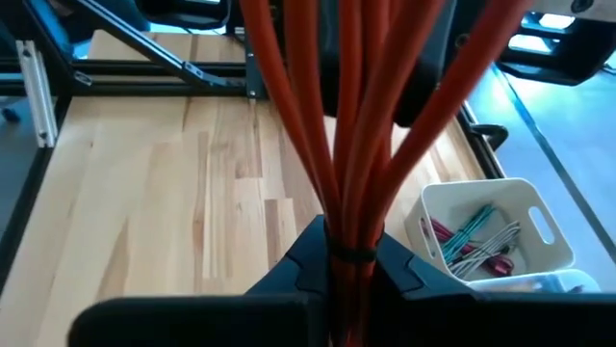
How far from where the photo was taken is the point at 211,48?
2.140ft

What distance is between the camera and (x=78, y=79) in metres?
0.517

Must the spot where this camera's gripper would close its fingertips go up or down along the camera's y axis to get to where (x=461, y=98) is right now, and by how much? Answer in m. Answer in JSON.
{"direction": "up", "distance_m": 0.032}

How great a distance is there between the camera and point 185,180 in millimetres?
485

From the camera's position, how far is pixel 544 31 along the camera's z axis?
124 mm

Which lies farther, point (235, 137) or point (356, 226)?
point (235, 137)

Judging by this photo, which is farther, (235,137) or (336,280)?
(235,137)

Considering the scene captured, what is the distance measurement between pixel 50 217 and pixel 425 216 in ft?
1.700

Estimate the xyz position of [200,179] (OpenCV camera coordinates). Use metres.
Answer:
(-0.179, 0.009, 0.490)

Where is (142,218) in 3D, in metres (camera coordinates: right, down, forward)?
(-0.246, 0.063, 0.444)

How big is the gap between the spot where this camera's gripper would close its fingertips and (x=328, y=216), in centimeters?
3.6

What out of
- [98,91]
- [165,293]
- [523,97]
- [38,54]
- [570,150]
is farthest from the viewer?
[523,97]

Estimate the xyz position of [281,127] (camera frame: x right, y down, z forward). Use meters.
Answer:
(-0.059, -0.085, 0.569)

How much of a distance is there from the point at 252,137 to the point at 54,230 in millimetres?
311

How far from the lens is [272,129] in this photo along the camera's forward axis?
0.565m

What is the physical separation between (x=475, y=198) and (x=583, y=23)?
42.6 centimetres

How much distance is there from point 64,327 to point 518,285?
0.569 metres

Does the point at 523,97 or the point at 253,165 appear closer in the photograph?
the point at 253,165

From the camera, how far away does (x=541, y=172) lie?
1.790 metres

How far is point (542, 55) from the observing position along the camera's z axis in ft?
0.425

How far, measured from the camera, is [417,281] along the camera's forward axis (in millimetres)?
61

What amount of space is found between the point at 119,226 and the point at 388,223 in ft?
1.302

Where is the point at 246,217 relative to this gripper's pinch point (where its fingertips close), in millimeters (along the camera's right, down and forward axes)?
(-112, 46, 359)

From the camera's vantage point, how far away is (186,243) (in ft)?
1.425

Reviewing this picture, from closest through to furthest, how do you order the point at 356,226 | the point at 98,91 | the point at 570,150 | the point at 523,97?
the point at 356,226
the point at 98,91
the point at 570,150
the point at 523,97

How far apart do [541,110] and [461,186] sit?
7.073ft

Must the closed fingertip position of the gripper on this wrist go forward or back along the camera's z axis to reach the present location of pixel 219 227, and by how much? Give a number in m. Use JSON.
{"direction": "forward", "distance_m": 0.344}
